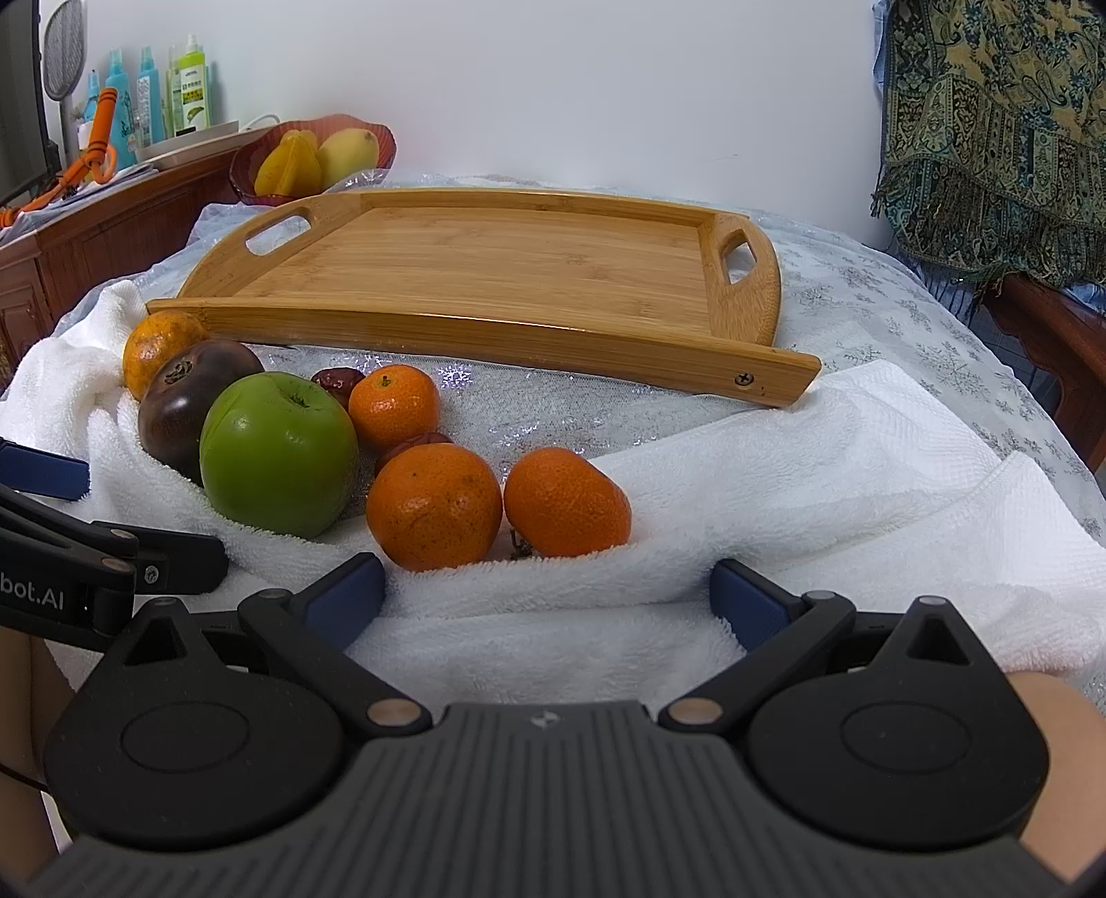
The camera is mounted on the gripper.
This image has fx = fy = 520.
(1) If the orange at pixel x=435, y=503 and the dark round fruit at pixel x=190, y=381 were packed into a tray keeping their left-to-right order from the photo, which end would the orange at pixel x=435, y=503 go in, right or left?
Options: right | left
Solution: right
(2) If the camera pans steadily, which direction, right or left, keeps the green apple in view the longest?
Options: right | left
Solution: left
(3) If this photo were rotated 180 degrees, which side would the green apple be on, left or right?
Options: right | left
Solution: right
